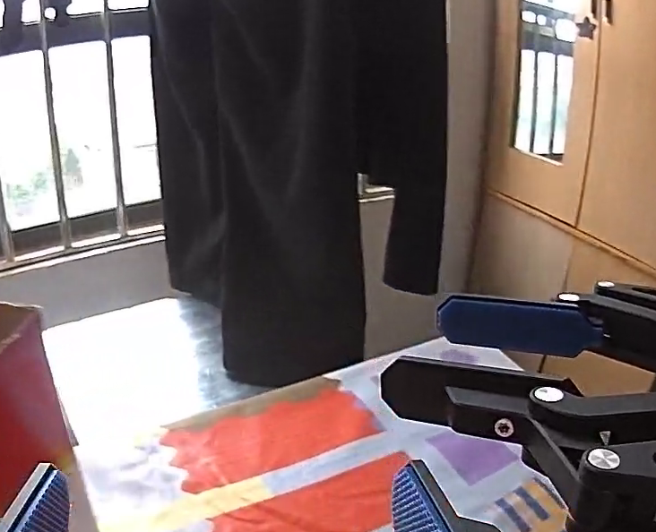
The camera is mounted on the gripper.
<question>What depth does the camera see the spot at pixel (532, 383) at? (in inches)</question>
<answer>5.3 inches</answer>
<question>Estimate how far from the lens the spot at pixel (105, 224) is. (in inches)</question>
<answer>45.1 inches</answer>
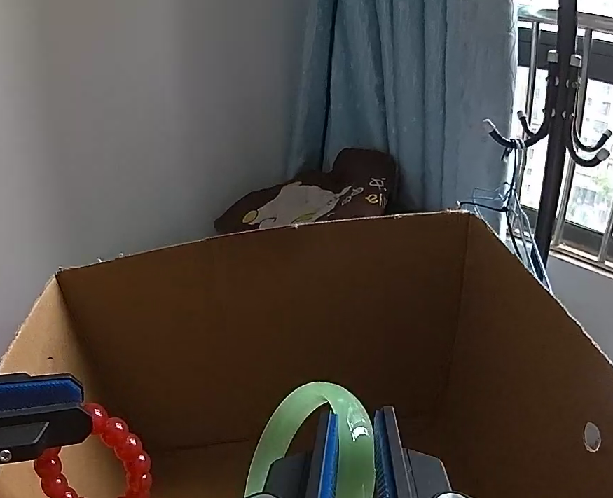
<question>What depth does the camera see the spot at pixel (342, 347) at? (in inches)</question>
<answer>13.1 inches</answer>
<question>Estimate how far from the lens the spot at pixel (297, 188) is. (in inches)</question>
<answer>41.9 inches</answer>
